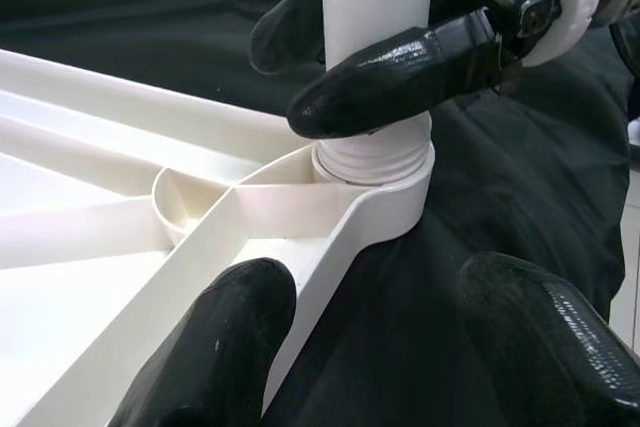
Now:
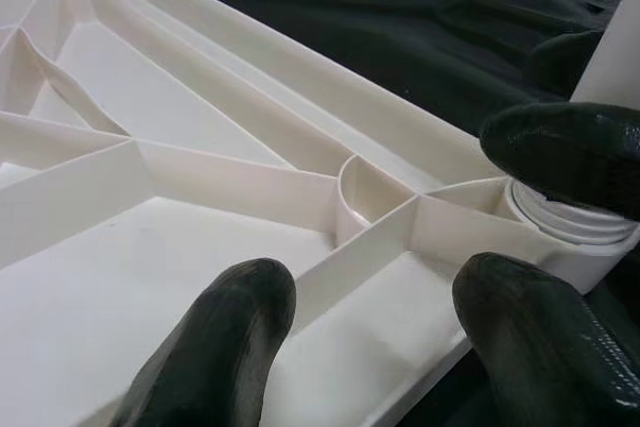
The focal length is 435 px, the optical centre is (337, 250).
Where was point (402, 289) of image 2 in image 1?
hidden
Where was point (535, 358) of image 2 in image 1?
on the gripper
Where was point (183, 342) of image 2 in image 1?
on the gripper
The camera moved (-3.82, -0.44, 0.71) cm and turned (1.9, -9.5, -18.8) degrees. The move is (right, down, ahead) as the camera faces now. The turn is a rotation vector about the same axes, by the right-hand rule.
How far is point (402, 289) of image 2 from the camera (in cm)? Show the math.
In image 1: hidden, so can't triangulate
Depth by eye ≈ 15.7 cm
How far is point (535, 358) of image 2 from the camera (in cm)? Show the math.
In image 1: it moves with the camera, so can't triangulate
Depth by eye ≈ 6.6 cm
